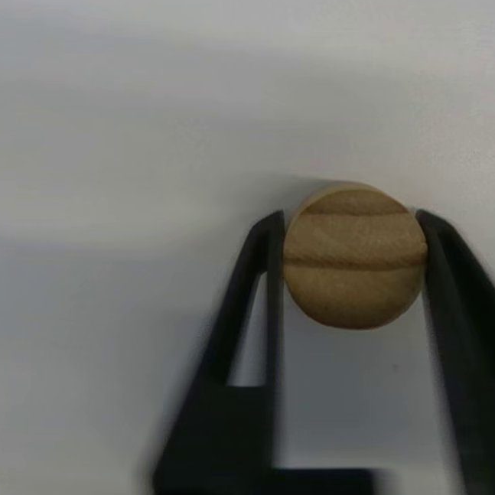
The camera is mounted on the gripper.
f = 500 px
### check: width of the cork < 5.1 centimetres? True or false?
true

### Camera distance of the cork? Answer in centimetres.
Somewhere near 10.4 centimetres.

